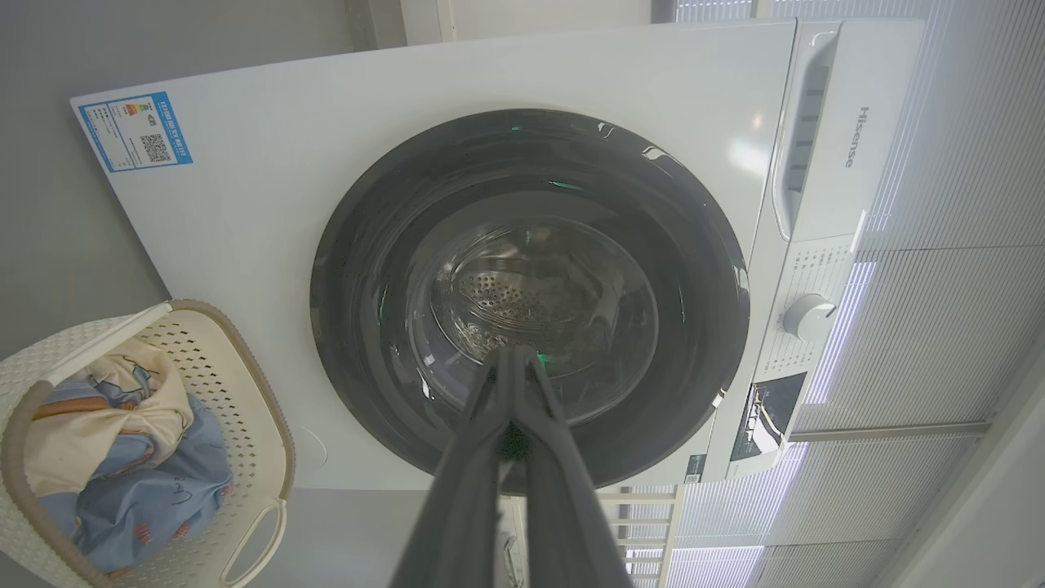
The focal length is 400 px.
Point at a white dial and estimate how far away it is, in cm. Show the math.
Position in the image: (808, 316)
Opposite edges: (796, 336), (823, 296)
Apparent size = sqrt((823 - 796)**2 + (336 - 296)**2) = 48 px
Physical size ~ 5.1 cm
Distance = focal length * physical size / apparent size = 400 * 5.1 / 48 = 42.5 cm
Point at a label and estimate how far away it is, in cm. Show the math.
Position in the image: (135, 131)
Opposite edges: (129, 97), (138, 169)
Apparent size = sqrt((138 - 129)**2 + (169 - 97)**2) = 73 px
Physical size ~ 7.0 cm
Distance = focal length * physical size / apparent size = 400 * 7.0 / 73 = 38.4 cm
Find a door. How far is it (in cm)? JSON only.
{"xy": [531, 303], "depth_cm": 49.0}
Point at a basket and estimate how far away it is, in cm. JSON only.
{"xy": [246, 384], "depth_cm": 46.0}
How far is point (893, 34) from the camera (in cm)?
30.4
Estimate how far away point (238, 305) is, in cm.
47.0
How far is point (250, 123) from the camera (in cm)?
36.5
